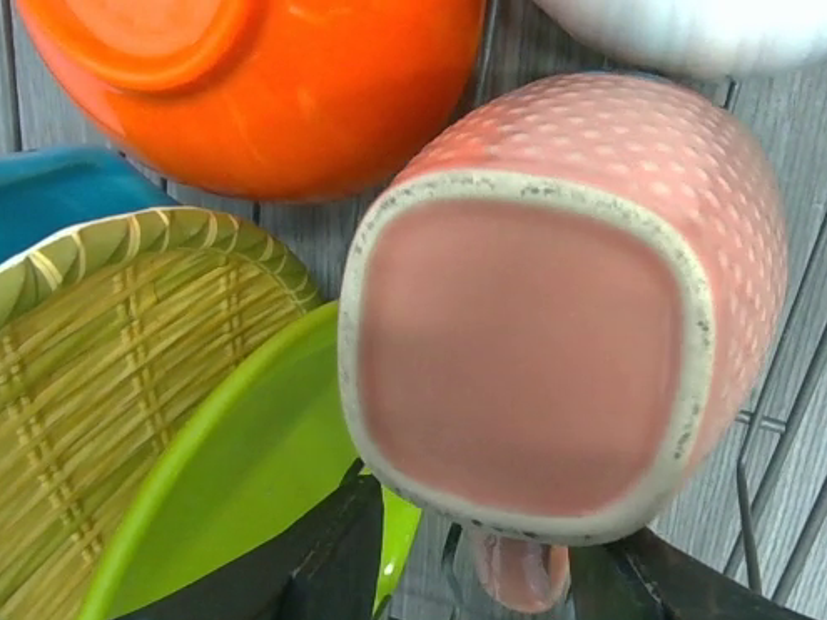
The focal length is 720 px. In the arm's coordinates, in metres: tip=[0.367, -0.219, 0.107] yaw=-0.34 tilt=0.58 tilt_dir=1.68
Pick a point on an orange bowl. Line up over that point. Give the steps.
Orange bowl: at (274, 99)
Going straight down, the gripper lands at: (549, 368)
Offset right in the image ~ -0.044 m
Offset up in the image ~ 0.077 m
Image right, in the arm's axes = (cos(yaw), sin(yaw)) = (cos(-0.34), sin(-0.34)) = (0.943, -0.333)
Image up, in the arm's axes = (-sin(yaw), cos(yaw)) = (0.333, 0.943)
Move = offset right * image right + offset up * image up = -0.044 * (0.943, -0.333) + 0.077 * (0.333, 0.943) = (-0.016, 0.087) m
Goal = tip + move = (0.367, -0.219) + (-0.016, 0.087) = (0.351, -0.132) m
Length of the move = sqrt((-0.016)**2 + 0.087**2) = 0.088 m
Lined up already (within 0.02 m)? 0.088 >= 0.02, so no
